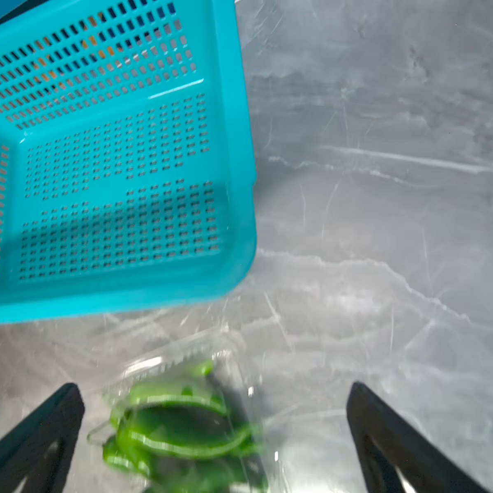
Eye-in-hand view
Prompt: Tell me the actual length of the pepper at pixel (178, 432). [inches] A rough figure will do.
Response: 4

Prompt: Checking: how far is the pepper at pixel (178, 432) from my camera right now? [inches] A rough figure will do.
Response: 9

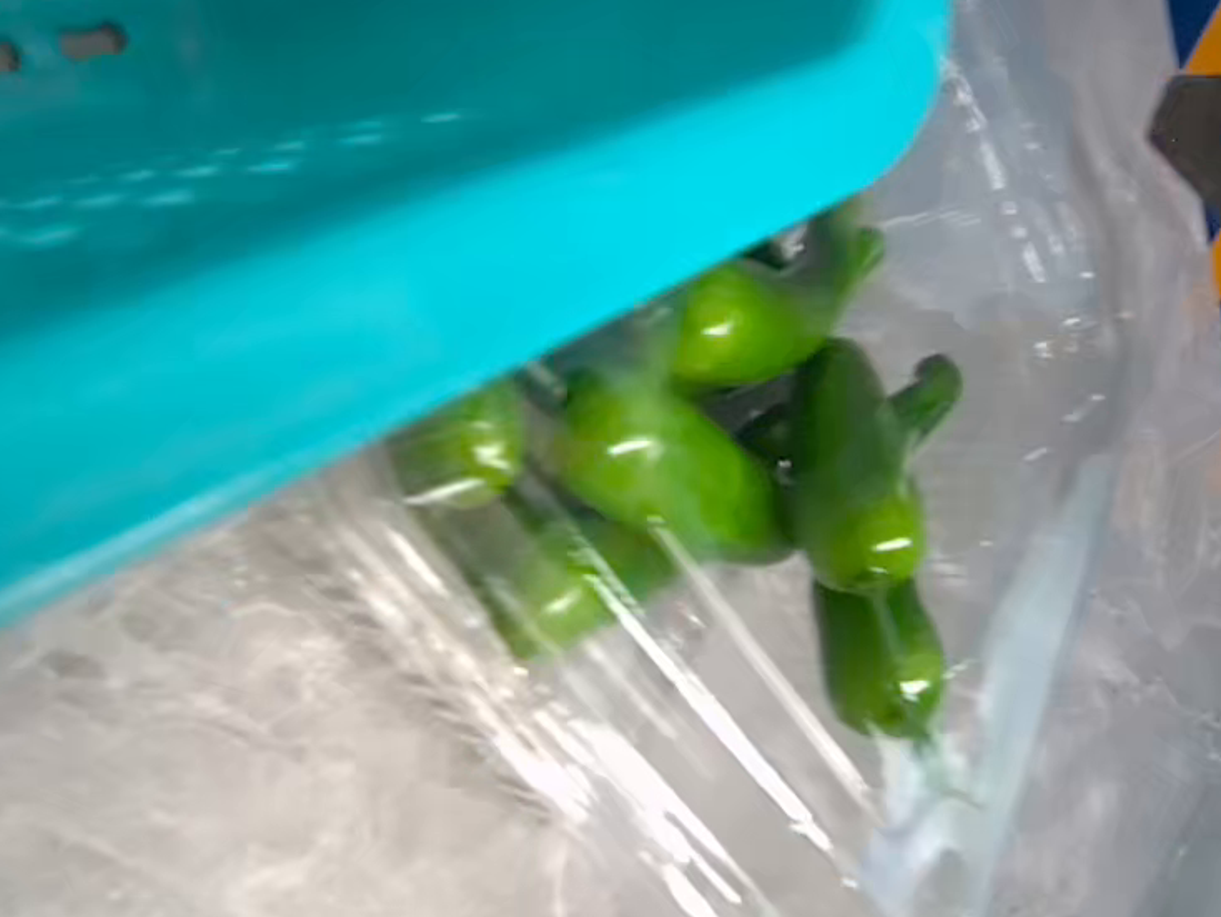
Prompt: Checking: how far is the glossy slender green pepper at pixel (644, 455) from my camera right now? [inches] A rough figure will do.
Response: 7

